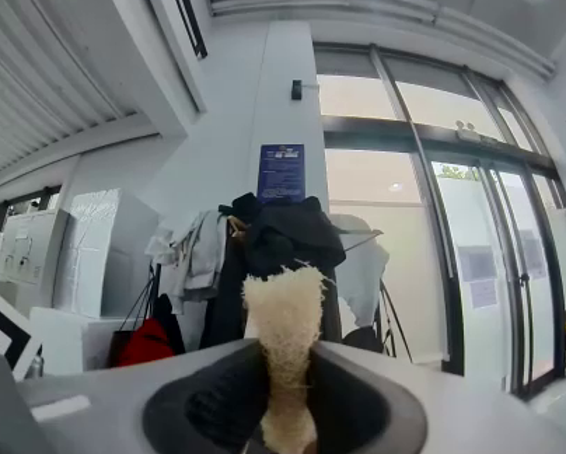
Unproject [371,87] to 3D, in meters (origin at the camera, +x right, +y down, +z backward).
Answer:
(1.076, -1.733, -2.216)

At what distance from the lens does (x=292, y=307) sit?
8.9 centimetres

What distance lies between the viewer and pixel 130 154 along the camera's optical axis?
5.135 feet

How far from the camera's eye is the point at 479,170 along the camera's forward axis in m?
1.717

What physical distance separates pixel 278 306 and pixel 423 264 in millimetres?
1787

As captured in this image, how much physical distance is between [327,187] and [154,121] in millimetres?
1393

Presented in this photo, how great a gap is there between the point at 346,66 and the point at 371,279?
291.3 cm

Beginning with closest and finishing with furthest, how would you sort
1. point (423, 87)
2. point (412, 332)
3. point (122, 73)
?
point (122, 73), point (412, 332), point (423, 87)

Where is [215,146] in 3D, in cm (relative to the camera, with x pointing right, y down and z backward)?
(-51.3, -60.8, -150.6)

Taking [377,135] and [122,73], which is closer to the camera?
[122,73]

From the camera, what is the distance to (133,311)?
3.308 ft

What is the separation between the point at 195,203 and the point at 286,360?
1.402 m

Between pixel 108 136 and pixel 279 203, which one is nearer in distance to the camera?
pixel 279 203

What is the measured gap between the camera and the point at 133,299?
103.1 cm

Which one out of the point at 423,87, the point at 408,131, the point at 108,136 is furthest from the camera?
the point at 423,87

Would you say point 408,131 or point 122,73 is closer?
point 122,73

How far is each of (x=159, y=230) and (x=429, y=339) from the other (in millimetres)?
1924

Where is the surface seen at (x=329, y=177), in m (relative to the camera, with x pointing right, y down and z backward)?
(0.410, -0.440, -1.800)

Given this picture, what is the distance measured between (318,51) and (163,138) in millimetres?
2588

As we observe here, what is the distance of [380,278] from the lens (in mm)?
854

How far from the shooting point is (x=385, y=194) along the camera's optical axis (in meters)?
1.711

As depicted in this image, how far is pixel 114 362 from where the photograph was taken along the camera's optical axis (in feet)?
2.046

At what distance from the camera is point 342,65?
2425mm
